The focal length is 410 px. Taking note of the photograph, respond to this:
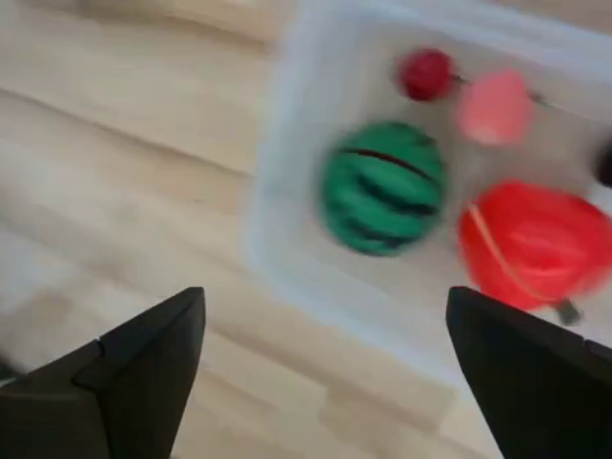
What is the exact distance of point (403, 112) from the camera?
0.210 metres

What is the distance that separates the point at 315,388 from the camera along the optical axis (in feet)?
0.996

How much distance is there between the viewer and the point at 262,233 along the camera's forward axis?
270 millimetres

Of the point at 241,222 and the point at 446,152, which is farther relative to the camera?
the point at 241,222

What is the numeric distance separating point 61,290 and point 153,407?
0.363 m

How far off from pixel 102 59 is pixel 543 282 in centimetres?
28.0

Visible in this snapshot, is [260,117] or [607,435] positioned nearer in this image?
[607,435]

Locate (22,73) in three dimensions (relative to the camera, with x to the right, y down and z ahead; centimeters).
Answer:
(-20.7, -11.4, 29.6)

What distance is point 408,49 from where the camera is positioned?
199mm

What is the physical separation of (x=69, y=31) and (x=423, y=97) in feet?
0.765

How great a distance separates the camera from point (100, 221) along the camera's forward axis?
32.3cm

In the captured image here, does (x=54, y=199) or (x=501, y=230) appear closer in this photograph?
(x=501, y=230)

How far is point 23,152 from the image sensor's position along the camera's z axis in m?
0.326

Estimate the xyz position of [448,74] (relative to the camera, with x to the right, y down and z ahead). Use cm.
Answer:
(6.4, -6.9, 18.7)

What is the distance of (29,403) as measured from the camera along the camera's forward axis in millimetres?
43

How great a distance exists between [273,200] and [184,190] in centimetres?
6.8

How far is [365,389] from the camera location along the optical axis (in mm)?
286
